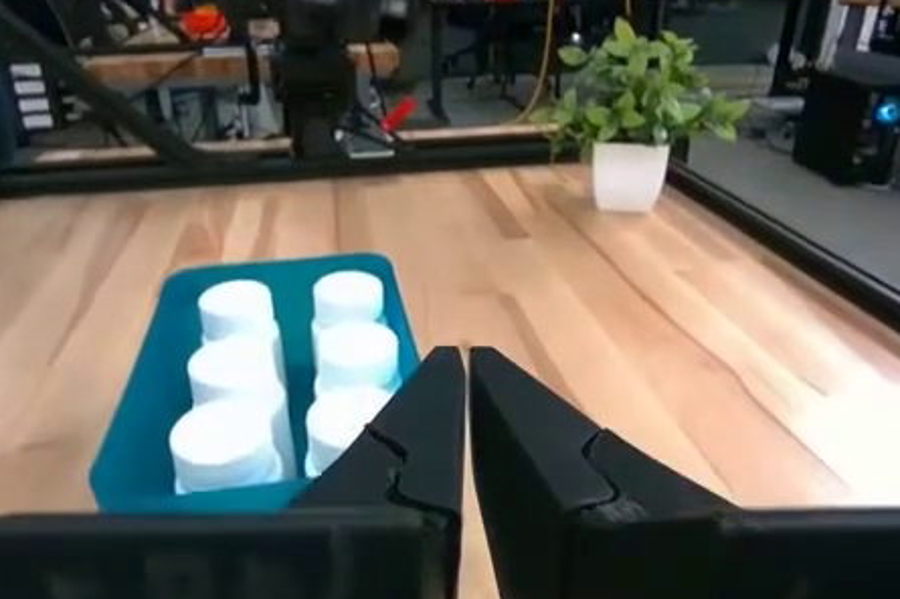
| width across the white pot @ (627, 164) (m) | 0.061 |
